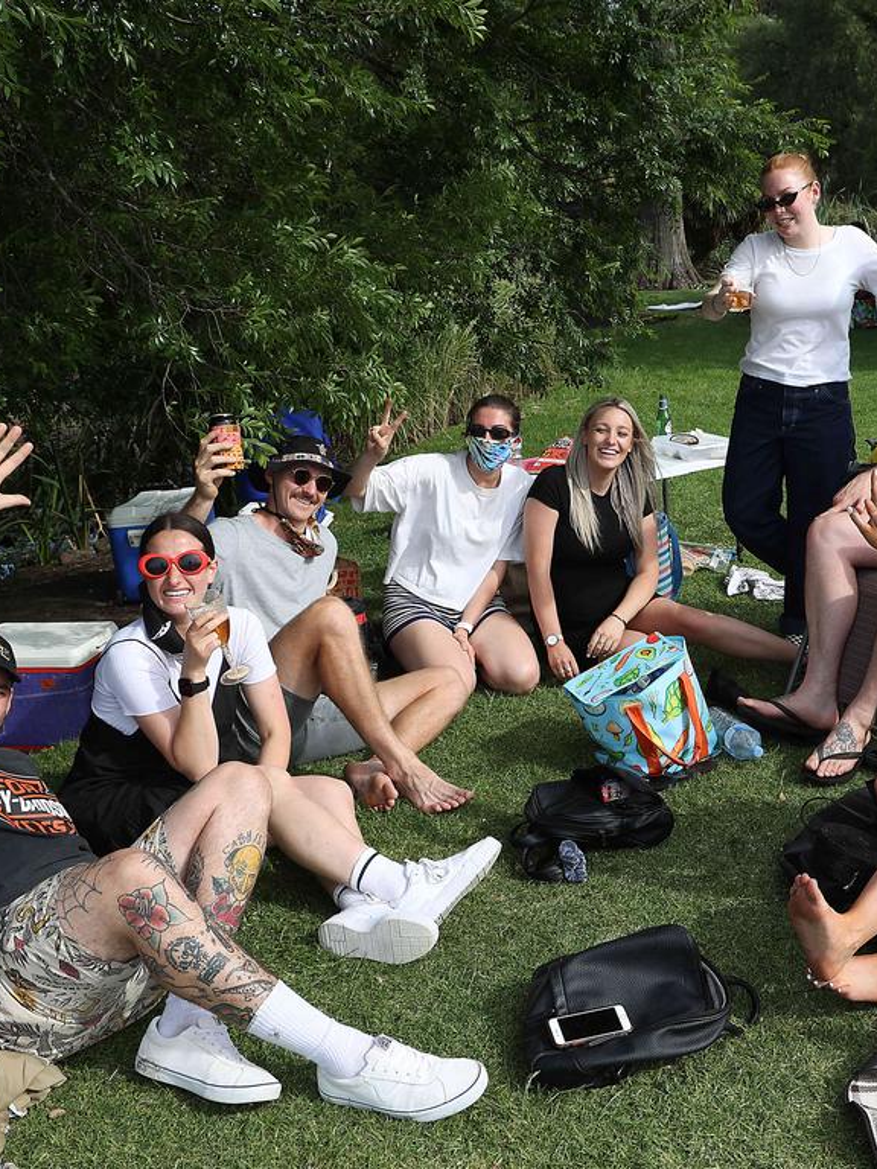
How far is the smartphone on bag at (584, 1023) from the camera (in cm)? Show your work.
Opposite edges: (550, 1035), (629, 1018)
True size: about 20.6 cm
Size in pixels = sqrt((629 - 550)^2 + (1035 - 1018)^2) = 81 px
Focal length: about 1250 px
Depth = focal length * true size / size in pixels = 1250 * 20.6 / 81 = 317.9 cm
